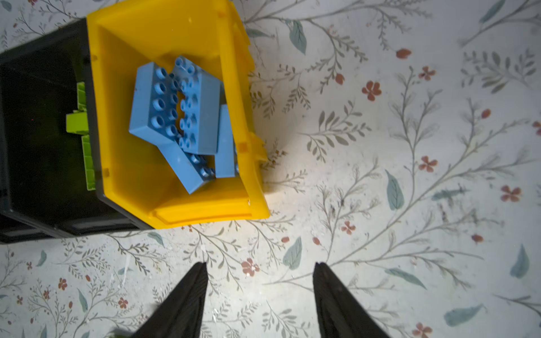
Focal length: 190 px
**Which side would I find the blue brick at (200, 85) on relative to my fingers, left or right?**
I'm going with left.

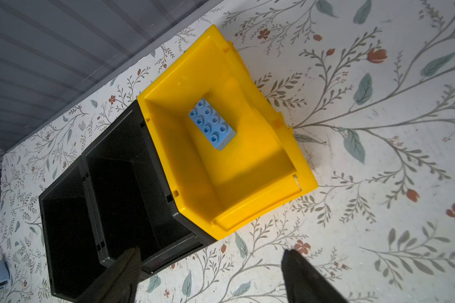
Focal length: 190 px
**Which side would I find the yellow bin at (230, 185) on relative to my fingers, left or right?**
I'm going with right.

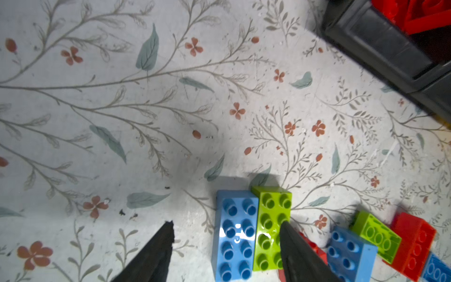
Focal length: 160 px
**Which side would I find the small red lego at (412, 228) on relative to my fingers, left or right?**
I'm going with right.

